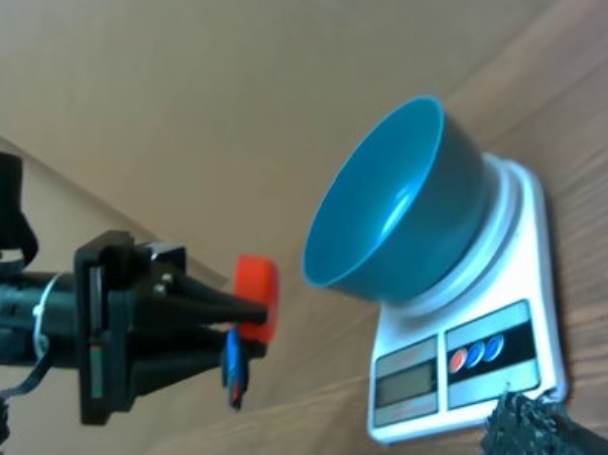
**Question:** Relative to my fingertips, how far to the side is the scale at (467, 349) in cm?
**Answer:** 13.7 centimetres right

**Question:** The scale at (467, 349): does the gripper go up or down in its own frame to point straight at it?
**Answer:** down

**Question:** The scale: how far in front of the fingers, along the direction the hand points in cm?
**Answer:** ~18.7 centimetres

